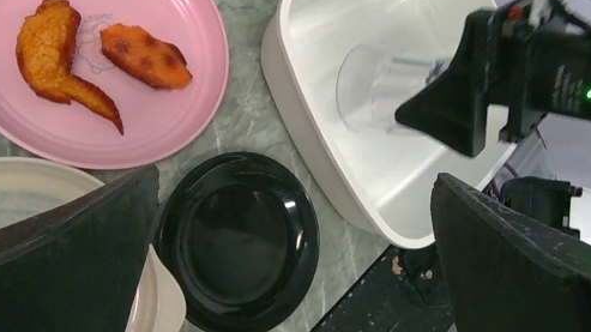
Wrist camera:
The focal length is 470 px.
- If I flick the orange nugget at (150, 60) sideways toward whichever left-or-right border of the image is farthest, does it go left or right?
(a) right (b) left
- a
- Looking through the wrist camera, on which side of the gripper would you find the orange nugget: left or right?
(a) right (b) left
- b
